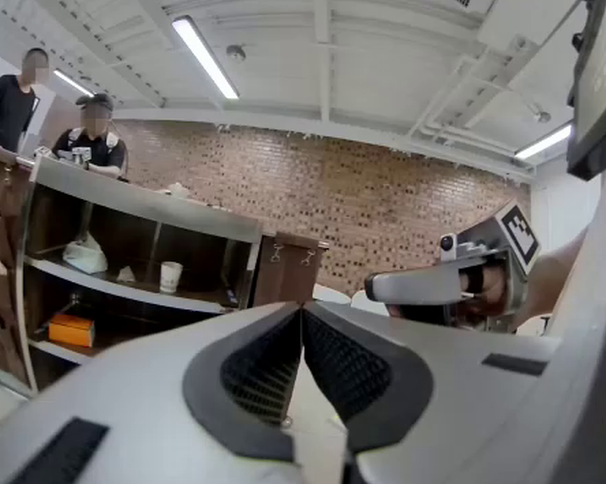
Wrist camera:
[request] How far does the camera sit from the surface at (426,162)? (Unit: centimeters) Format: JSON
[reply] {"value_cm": 231.3}
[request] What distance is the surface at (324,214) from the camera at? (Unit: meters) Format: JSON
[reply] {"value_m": 2.466}
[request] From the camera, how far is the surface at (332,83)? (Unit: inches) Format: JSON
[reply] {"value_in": 72.5}
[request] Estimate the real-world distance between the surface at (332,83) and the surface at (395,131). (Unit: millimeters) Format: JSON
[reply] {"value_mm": 1055}
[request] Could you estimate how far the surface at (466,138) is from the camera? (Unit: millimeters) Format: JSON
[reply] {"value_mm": 1926}
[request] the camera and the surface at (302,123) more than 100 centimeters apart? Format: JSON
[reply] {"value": true}
